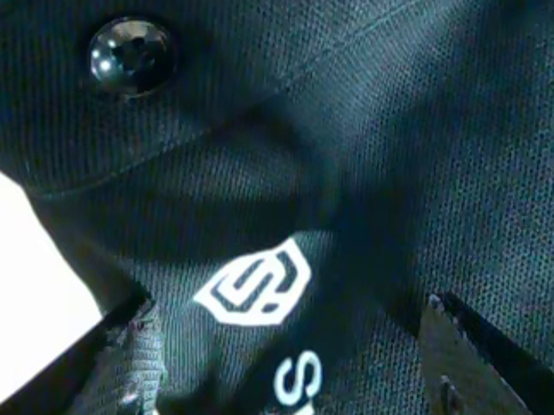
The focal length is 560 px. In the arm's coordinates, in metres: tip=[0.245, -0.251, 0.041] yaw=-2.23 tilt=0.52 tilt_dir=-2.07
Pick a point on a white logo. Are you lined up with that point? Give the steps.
White logo: pixel (251, 283)
Where the gripper would land: (270, 303)
Offset right in the image ≈ -0.004 m
Offset up in the image ≈ 0.005 m
Image right, in the arm's axes = (cos(yaw), sin(yaw)) = (cos(-2.23), sin(-2.23)) = (-0.612, -0.790)
Image up, in the arm's axes = (-sin(yaw), cos(yaw)) = (0.790, -0.612)
Move = offset right × image right + offset up × image up = -0.004 × (-0.612, -0.790) + 0.005 × (0.790, -0.612) = (0.006, 0.000) m
New position = tip + move = (0.245, -0.251) + (0.006, 0.000) = (0.251, -0.251) m
Distance to move = √(0.006² + 0.000²) = 0.006 m
Lined up (within 0.02 m)? 0.006 < 0.02, so yes
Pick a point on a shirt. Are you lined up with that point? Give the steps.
Shirt: pixel (426, 126)
Where the gripper would land: (270, 303)
Offset right in the image ≈ 0.032 m
Offset up in the image ≈ 0.029 m
Image right, in the arm's axes = (cos(yaw), sin(yaw)) = (cos(-2.23), sin(-2.23)) = (-0.612, -0.790)
Image up, in the arm's axes = (-sin(yaw), cos(yaw)) = (0.790, -0.612)
Move = offset right × image right + offset up × image up = 0.032 × (-0.612, -0.790) + 0.029 × (0.790, -0.612) = (0.003, -0.043) m
New position = tip + move = (0.245, -0.251) + (0.003, -0.043) = (0.248, -0.294) m
Distance to move = √(0.003² + (-0.043)²) = 0.043 m
Lined up (within 0.02 m)? 0.043 ≥ 0.02, so no
